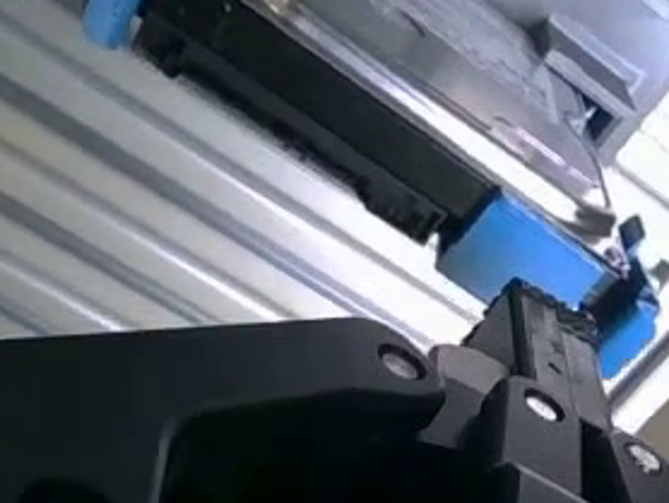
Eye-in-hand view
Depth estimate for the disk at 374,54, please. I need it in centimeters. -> That's 17.9cm.
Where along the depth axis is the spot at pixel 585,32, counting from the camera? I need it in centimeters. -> The camera is 30.3cm from the spot at pixel 585,32.
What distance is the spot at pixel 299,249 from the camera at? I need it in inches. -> Roughly 14.2in.
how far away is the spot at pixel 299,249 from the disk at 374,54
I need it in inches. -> I get 7.3in.
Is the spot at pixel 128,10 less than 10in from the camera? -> yes
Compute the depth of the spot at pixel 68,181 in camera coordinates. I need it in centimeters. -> About 36.1cm from the camera.
